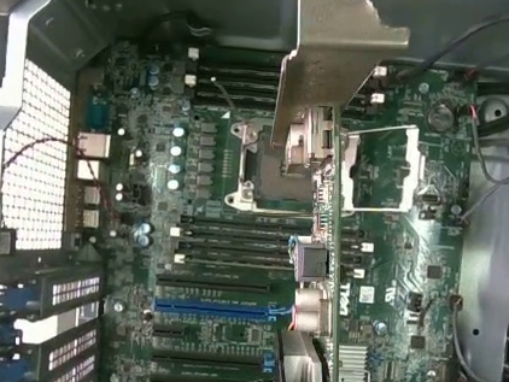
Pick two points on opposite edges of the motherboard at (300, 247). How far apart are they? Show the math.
Real size ≈ 29.7 cm
Edges: (85, 241), (460, 253)
Size in the image = √((460 - 85)² + (253 - 241)²) = 375 px
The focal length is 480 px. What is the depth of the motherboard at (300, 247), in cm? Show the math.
Depth = focal length · real size / size in the image = 480 · 29.7 / 375 = 38.0 cm
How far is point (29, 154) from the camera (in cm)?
28.4
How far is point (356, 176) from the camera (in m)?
0.38
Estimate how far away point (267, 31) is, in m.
0.35
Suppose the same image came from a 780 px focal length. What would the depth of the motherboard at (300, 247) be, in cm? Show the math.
Depth = focal length · real size / size in the image = 780 · 29.7 / 375 = 61.8 cm
